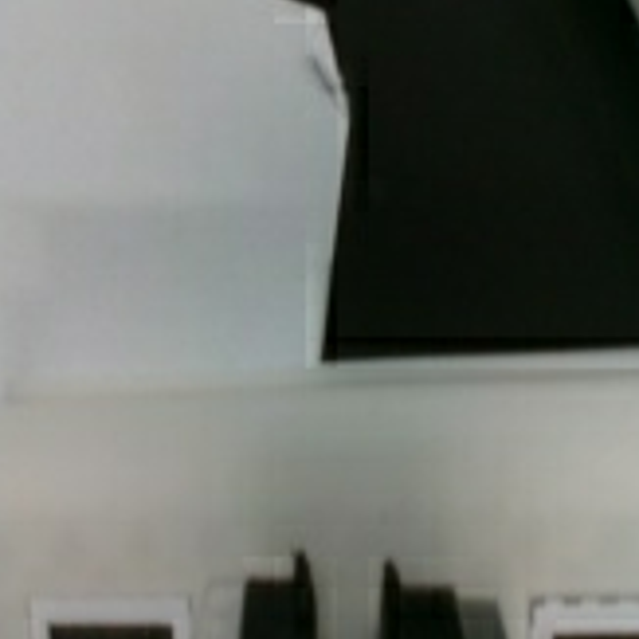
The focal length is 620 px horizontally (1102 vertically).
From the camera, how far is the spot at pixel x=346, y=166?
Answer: About 9.8 centimetres from the camera.
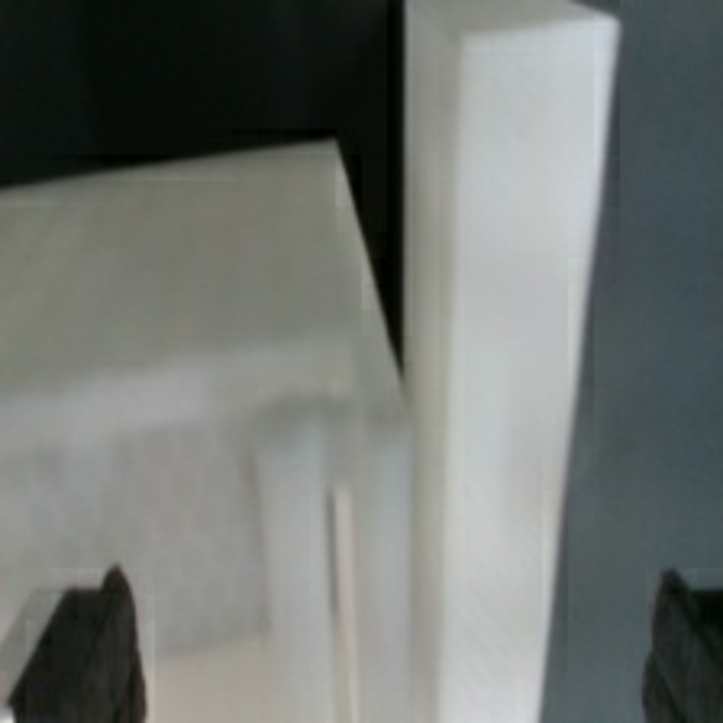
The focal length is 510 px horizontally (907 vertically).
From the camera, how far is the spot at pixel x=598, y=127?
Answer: About 6.5 centimetres from the camera.
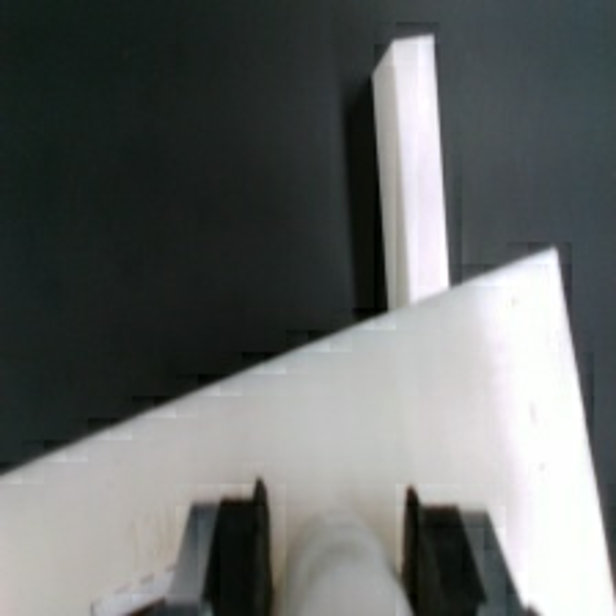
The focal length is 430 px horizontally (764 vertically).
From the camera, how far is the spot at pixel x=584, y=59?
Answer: About 25.3 centimetres from the camera.
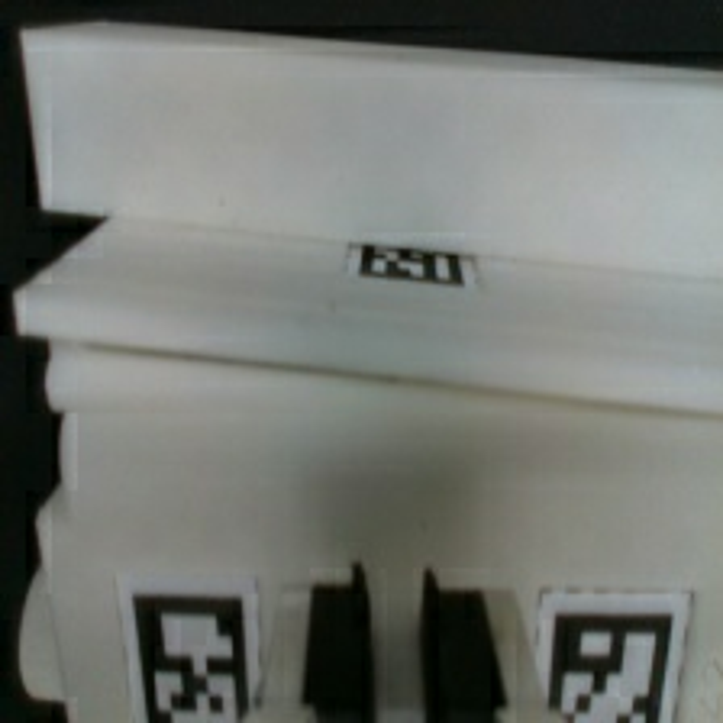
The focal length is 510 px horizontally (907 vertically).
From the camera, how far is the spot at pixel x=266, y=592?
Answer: About 9.1 centimetres from the camera.
